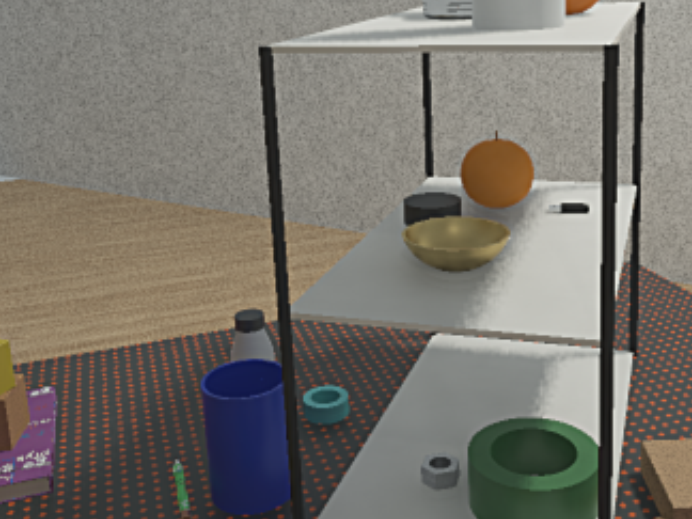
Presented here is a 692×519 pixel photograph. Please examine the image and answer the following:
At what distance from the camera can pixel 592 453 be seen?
78.4cm

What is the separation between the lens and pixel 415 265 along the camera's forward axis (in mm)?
789

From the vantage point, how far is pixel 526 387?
1.00m

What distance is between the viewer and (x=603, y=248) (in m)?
0.60

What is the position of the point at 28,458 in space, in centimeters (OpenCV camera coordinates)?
(-30.4, 18.8, 91.5)

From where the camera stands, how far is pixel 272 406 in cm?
80.9

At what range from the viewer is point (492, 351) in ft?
3.59

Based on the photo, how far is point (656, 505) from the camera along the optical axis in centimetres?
79.4

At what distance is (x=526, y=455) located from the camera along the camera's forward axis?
33.07 inches

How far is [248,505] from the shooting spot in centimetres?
83.0
